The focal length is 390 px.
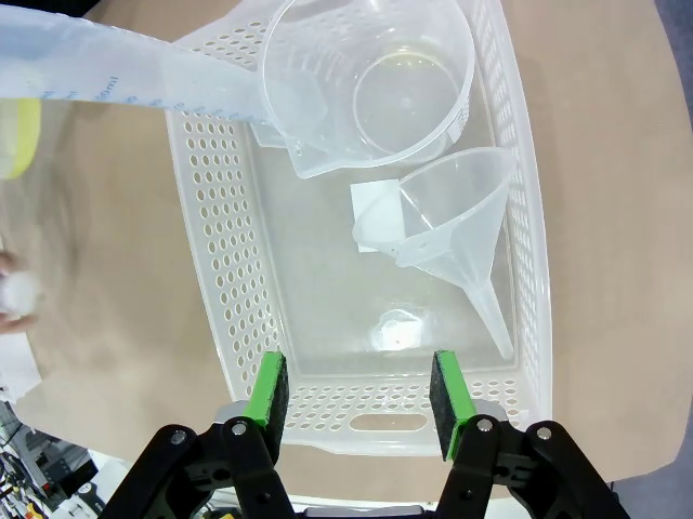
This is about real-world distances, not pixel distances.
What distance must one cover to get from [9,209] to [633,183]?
771mm

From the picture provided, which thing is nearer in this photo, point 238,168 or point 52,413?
point 238,168

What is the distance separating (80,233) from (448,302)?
414 millimetres

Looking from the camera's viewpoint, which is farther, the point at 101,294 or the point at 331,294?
the point at 101,294

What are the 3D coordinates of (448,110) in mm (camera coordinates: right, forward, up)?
(70, 255, 108)

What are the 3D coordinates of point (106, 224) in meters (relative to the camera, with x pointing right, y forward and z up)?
(-0.265, 0.375, 0.045)

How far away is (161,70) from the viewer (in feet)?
0.475

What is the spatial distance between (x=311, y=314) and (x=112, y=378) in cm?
32.1

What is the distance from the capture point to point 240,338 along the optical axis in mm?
276

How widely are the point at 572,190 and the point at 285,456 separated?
35.9 cm

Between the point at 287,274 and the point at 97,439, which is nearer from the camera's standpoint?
the point at 287,274

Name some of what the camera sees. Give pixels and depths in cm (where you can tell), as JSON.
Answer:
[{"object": "funnel", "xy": [456, 234], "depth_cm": 27.2}, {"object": "clear beaker", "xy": [368, 81]}]

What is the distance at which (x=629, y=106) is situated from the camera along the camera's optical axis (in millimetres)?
212

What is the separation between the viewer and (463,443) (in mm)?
93

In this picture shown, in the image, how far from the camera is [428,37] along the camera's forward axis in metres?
0.246

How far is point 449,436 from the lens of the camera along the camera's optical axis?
10.7 cm

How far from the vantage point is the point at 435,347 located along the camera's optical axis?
0.974ft

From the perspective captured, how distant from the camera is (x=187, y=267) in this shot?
1.155ft
